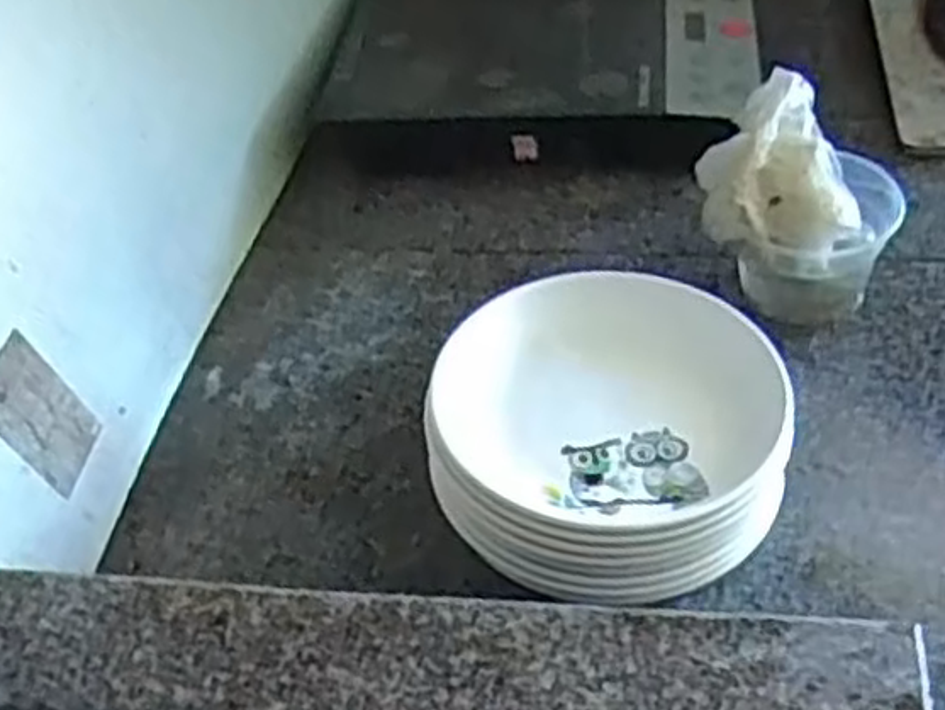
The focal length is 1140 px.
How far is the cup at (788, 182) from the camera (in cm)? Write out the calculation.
Edge pixels: (713, 145), (859, 308)
Actual size ~ 15.1 cm
Apparent size = sqrt((859 - 713)**2 + (308 - 145)**2) = 219 px
Distance from the camera = focal length * actual size / apparent size = 1140 * 15.1 / 219 = 78.6 cm
